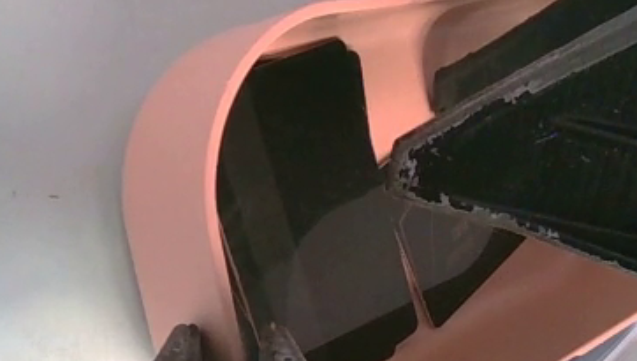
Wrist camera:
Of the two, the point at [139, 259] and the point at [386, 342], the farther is the point at [386, 342].
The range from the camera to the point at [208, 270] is 14 cm.
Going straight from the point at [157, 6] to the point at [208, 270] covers 7 cm.
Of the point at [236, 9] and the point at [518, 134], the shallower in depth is the point at [518, 134].
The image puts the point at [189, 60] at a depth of 16 cm.
